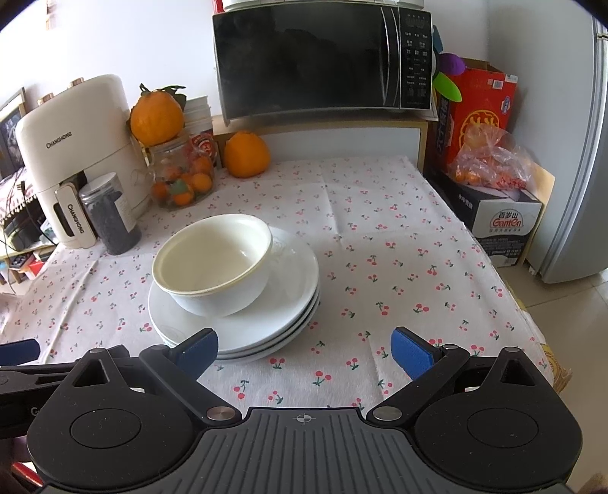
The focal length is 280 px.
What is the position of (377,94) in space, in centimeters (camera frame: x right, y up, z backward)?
(14.5, 33.8, -48.6)

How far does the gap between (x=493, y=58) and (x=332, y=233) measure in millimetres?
813

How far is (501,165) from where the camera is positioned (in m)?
0.559

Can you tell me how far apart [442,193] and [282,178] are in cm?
50.1

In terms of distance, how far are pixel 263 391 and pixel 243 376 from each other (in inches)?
0.96

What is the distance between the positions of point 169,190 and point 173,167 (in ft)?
0.135

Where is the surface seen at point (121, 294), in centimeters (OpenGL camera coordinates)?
(-24.1, -4.2, -31.4)

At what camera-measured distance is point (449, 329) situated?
0.811 feet

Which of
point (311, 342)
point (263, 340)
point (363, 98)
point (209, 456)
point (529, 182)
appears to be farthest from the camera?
point (529, 182)

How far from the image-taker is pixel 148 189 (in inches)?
17.63

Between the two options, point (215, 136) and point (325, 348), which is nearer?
point (325, 348)

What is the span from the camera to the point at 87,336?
0.856ft

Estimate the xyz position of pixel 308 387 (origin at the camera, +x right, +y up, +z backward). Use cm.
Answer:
(0.3, -10.3, -21.8)

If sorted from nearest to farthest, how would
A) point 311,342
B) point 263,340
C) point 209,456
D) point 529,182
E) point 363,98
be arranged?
point 209,456 < point 263,340 < point 311,342 < point 363,98 < point 529,182

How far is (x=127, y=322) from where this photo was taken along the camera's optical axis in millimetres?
279

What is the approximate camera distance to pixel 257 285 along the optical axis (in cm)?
23.5

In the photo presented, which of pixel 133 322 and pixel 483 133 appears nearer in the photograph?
pixel 133 322

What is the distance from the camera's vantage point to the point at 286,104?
0.497m

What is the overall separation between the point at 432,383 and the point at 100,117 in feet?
1.723

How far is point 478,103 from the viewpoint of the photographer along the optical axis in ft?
1.862

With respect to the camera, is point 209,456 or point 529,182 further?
point 529,182

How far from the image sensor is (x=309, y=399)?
209mm

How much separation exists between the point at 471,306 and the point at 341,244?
0.177 metres
